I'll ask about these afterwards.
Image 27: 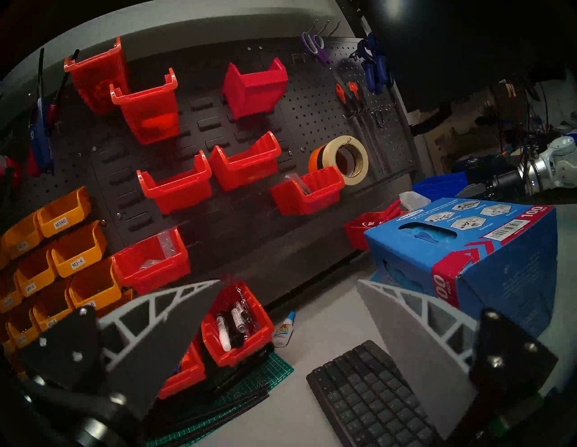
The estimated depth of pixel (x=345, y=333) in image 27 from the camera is four hundred twenty-four millimetres.
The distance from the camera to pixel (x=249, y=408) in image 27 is three hundred twenty-five millimetres.
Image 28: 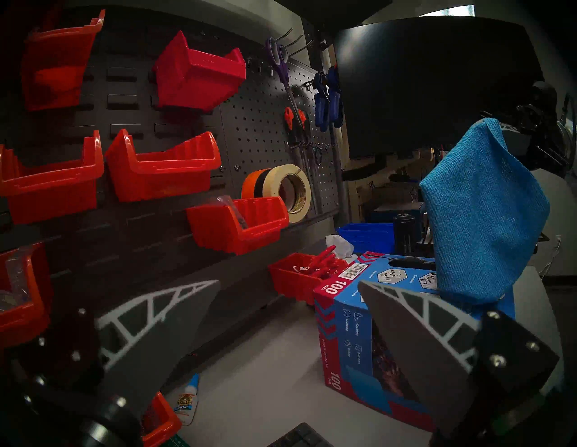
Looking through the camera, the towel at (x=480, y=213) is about one hundred seventy-six millimetres away.
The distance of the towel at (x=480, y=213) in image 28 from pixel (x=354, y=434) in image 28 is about three hundred fourteen millimetres.
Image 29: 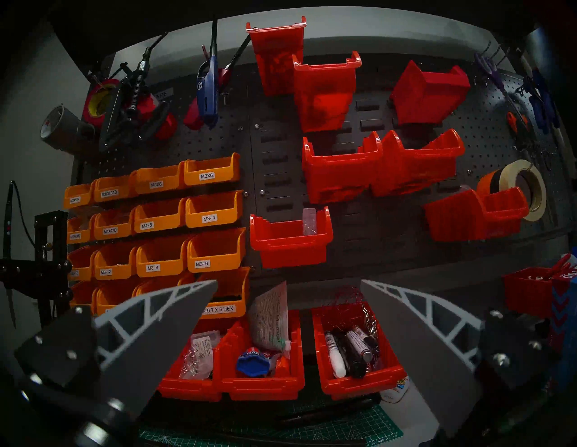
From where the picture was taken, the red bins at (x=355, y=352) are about two hundred fifty-nine millimetres away.
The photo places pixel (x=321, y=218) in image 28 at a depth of seven hundred twenty-six millimetres.
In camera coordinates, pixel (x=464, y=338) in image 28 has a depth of fifty-eight millimetres.
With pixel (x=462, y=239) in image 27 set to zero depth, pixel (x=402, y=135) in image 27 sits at five hundred fifteen millimetres.
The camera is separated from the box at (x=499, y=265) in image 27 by one hundred eighty-three millimetres.
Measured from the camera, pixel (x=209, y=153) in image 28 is two hundred sixty-one millimetres away.
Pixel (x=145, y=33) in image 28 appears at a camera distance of three hundred ten millimetres.
